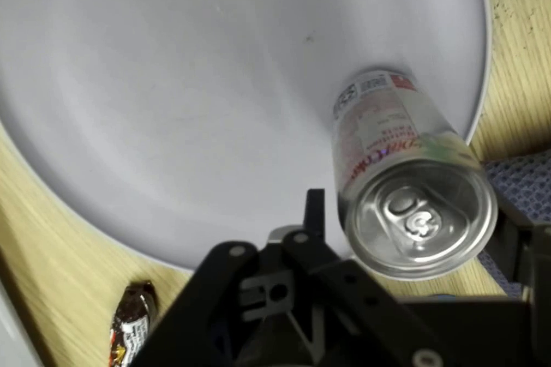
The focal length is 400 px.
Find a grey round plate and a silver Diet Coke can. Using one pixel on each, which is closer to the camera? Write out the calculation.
Grey round plate: at (183, 111), depth ≈ 23.0 cm
Silver Diet Coke can: at (379, 121), depth ≈ 15.9 cm
Comparison: 15.9 < 23.0
Closer: silver Diet Coke can
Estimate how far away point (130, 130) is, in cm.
23.4
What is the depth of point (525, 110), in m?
0.238
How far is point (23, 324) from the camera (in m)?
0.303
